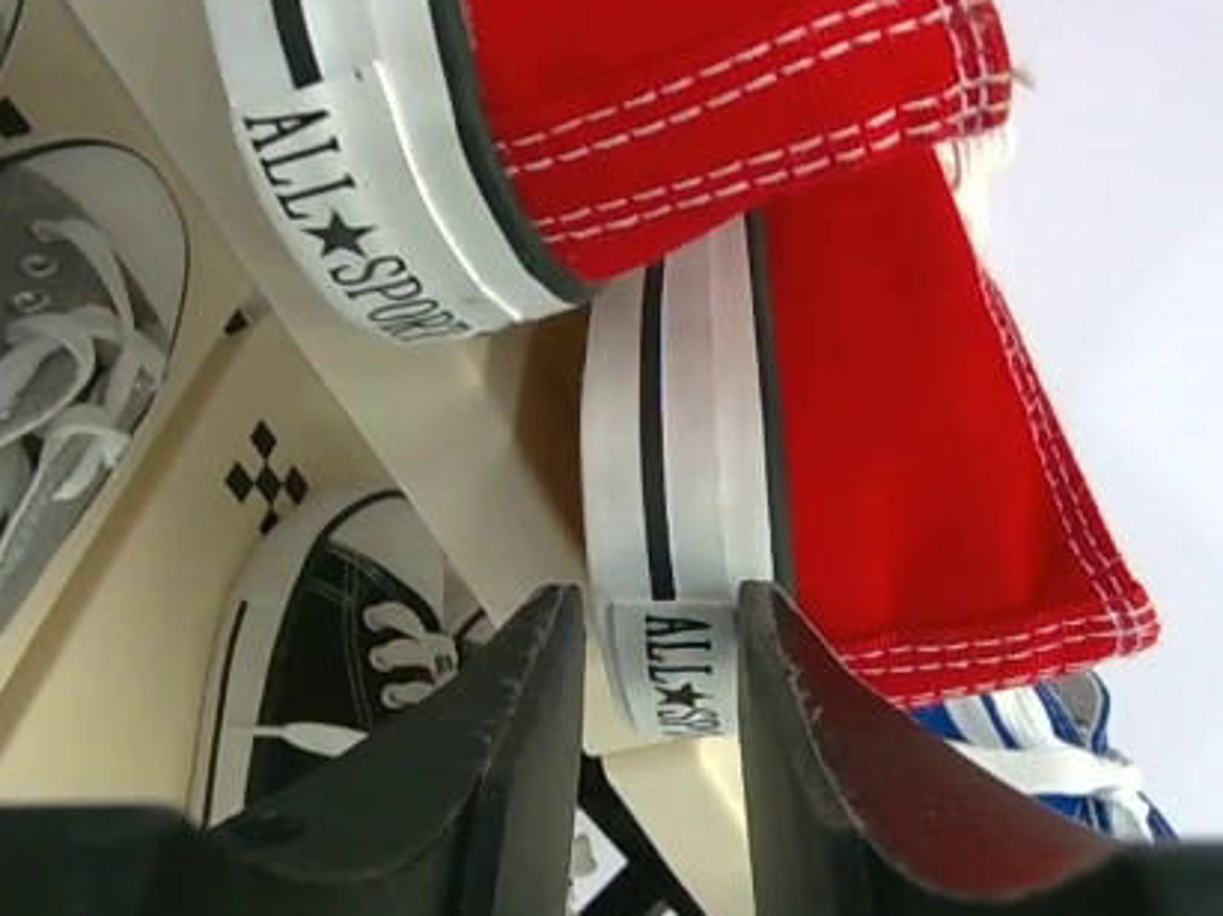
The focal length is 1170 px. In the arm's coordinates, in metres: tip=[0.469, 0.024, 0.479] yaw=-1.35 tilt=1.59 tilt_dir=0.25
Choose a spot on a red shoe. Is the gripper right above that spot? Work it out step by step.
Red shoe: at (537, 25)
Spot straight below the gripper: (656, 609)
Error right in the picture: about -0.068 m
Error up in the picture: about 0.020 m
Picture right, in the arm's axes = (cos(yaw), sin(yaw)) = (cos(-1.35), sin(-1.35)) = (0.219, -0.976)
Picture up, in the arm's axes = (-sin(yaw), cos(yaw)) = (0.976, 0.219)
Move = error right * picture right + error up * picture up = -0.068 * (0.219, -0.976) + 0.020 * (0.976, 0.219) = (0.005, 0.071) m
New position = tip + move = (0.469, 0.024) + (0.005, 0.071) = (0.474, 0.095) m
Length of the move = sqrt(0.005^2 + 0.071^2) = 0.071 m
Lined up (within 0.02 m)? 0.071 >= 0.02, so no
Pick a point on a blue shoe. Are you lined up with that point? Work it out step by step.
Blue shoe: at (1039, 739)
Spot straight below the gripper: (656, 609)
Error right in the picture: about 0.147 m
Error up in the picture: about 0.049 m, after correcting for the viewing angle (in raw pixels, the point is below the landing spot)
Picture right, in the arm's axes = (cos(yaw), sin(yaw)) = (cos(-1.35), sin(-1.35)) = (0.219, -0.976)
Picture up, in the arm's axes = (-sin(yaw), cos(yaw)) = (0.976, 0.219)
Move = error right * picture right + error up * picture up = 0.147 * (0.219, -0.976) + 0.049 * (0.976, 0.219) = (0.080, -0.133) m
New position = tip + move = (0.469, 0.024) + (0.080, -0.133) = (0.549, -0.109) m
Length of the move = sqrt(0.080^2 + (-0.133)^2) = 0.155 m
Lined up (within 0.02 m)? 0.155 >= 0.02, so no
